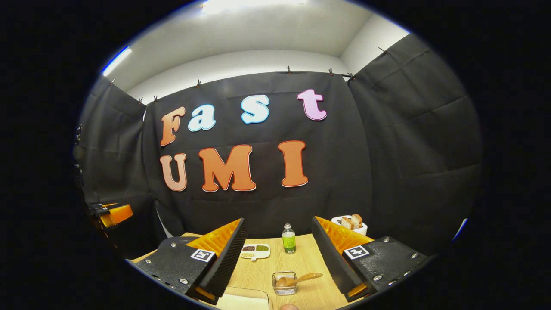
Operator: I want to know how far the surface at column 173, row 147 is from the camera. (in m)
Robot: Approximately 0.763 m.
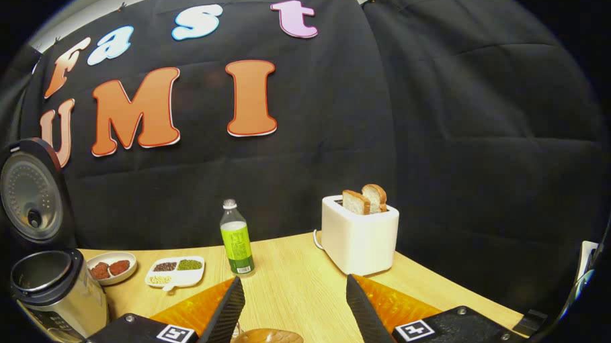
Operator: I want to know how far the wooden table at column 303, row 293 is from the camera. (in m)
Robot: Approximately 0.359 m.
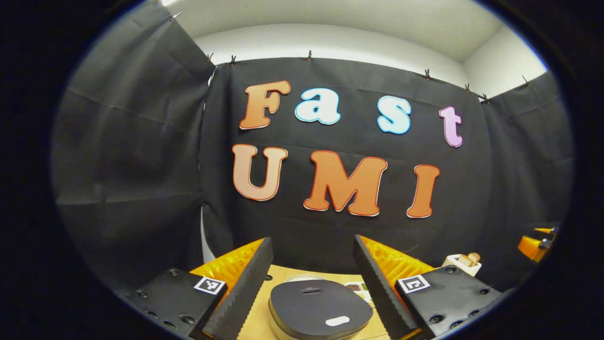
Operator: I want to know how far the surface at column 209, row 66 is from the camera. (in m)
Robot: Approximately 0.839 m.
